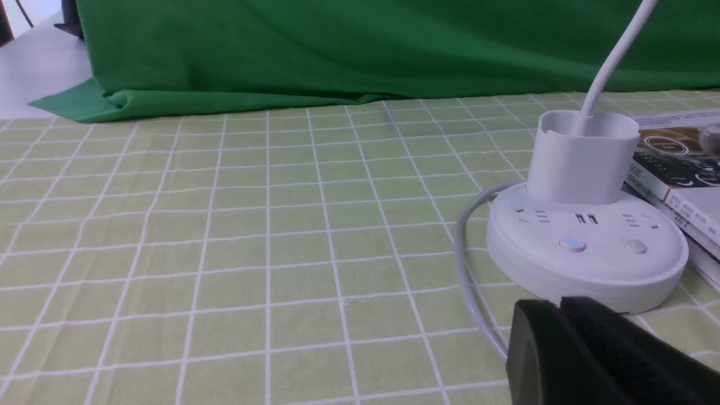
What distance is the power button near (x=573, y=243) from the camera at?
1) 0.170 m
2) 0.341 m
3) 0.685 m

2

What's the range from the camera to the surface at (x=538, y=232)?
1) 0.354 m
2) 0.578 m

1

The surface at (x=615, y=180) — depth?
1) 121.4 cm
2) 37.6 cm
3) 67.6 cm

2

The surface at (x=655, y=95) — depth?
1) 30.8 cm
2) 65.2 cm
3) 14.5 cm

2

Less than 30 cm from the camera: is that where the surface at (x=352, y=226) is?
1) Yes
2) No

2

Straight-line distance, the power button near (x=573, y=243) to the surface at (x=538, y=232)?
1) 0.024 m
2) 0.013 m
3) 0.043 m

1

